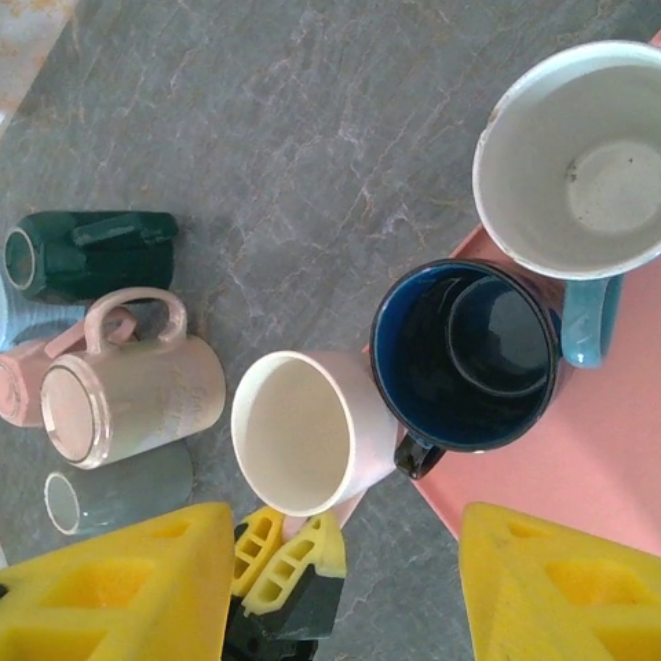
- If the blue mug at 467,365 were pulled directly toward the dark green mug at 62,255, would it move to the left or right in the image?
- Left
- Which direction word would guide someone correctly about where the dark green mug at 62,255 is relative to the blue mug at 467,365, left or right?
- Left
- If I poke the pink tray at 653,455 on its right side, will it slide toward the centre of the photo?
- Yes
